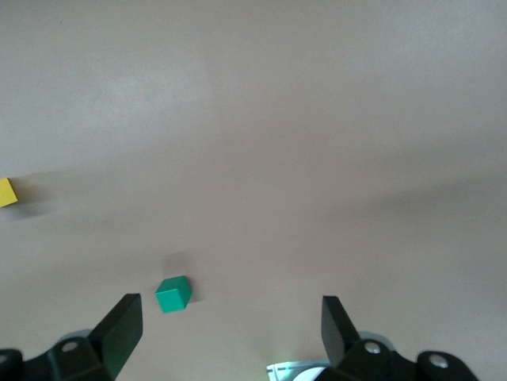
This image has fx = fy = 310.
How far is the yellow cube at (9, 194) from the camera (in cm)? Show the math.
Actual size ≈ 5.1 cm
Edges: (9, 179), (9, 205)
Apparent size = 205 - 179 = 26 px
Depth = focal length · actual size / apparent size = 310 · 5.1 / 26 = 60.8 cm
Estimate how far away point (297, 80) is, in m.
0.518
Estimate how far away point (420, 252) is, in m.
0.582
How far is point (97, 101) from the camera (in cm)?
55.1
